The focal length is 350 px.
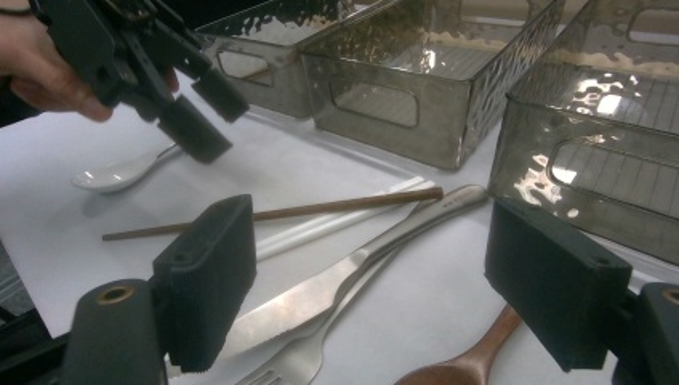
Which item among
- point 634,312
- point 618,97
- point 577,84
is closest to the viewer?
point 634,312

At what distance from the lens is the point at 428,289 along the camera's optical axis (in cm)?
20.1

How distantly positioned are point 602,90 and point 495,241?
35.4 centimetres

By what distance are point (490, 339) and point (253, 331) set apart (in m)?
0.123

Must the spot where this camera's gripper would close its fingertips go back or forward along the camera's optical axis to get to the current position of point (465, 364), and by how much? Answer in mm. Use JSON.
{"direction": "forward", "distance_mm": 45}

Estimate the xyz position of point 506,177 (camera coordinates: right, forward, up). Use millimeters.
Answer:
(111, 229, 10)

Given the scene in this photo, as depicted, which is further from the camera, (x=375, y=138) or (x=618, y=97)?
(x=618, y=97)

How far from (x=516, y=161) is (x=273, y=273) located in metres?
0.169

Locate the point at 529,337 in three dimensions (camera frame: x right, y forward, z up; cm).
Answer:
(9.6, 17.5, -7.3)

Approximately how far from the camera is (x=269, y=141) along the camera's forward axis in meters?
0.339

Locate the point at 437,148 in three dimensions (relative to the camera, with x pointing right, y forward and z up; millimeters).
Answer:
(75, 265, 34)

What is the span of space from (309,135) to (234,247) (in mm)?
264

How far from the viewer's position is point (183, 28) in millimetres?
255

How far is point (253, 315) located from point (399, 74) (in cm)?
18.5

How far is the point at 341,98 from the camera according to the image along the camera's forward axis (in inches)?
11.83

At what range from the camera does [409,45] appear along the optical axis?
0.455m

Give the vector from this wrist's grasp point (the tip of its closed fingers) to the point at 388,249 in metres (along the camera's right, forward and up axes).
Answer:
(0.023, 0.110, -0.030)

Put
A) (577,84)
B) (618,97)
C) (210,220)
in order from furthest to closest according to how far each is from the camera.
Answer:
1. (577,84)
2. (618,97)
3. (210,220)

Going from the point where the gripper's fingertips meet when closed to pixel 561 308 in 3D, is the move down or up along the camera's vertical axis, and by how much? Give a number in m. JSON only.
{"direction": "down", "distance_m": 0.018}

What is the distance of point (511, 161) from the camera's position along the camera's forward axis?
220mm

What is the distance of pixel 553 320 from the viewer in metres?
0.074

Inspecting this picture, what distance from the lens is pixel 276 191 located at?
0.282 meters

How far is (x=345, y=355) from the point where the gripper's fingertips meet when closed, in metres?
0.102

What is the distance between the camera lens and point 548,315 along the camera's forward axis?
76 millimetres

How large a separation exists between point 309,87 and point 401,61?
17.7 cm

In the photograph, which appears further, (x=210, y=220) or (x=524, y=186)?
(x=524, y=186)
